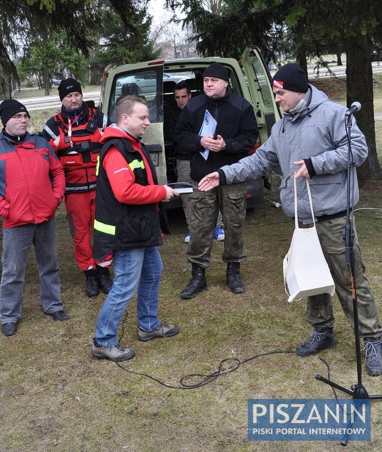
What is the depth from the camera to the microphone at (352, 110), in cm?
302.1
